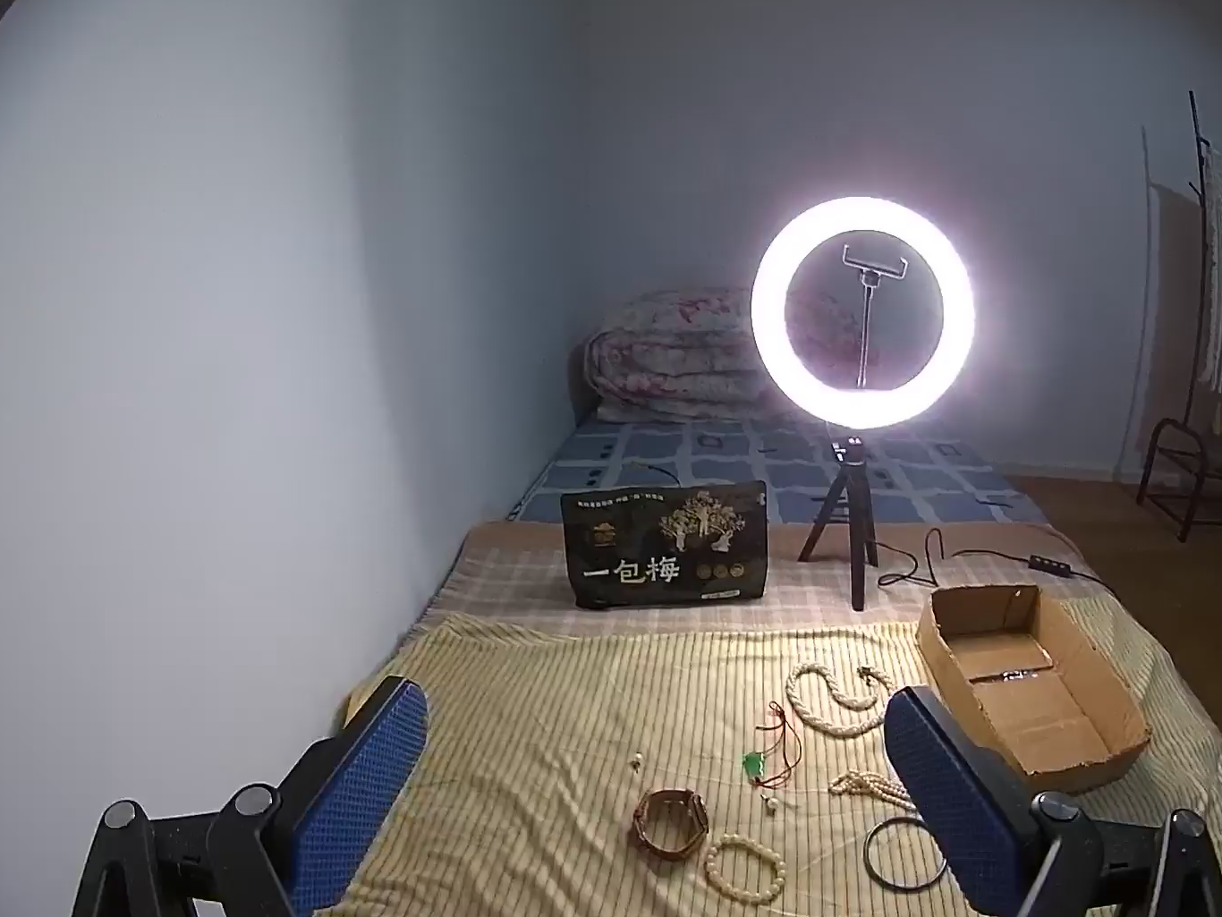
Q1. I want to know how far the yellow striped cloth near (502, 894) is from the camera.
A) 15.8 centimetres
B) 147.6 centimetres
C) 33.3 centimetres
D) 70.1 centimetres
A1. C

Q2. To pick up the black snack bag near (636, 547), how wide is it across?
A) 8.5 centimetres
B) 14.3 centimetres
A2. B

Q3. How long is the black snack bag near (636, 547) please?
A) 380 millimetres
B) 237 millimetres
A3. B

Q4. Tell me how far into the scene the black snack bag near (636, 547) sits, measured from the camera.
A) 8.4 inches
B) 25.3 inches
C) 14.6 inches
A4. B

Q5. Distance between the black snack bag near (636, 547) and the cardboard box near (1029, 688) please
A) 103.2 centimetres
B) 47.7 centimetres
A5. B

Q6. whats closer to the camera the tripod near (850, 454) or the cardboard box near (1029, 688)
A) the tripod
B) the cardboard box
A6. B

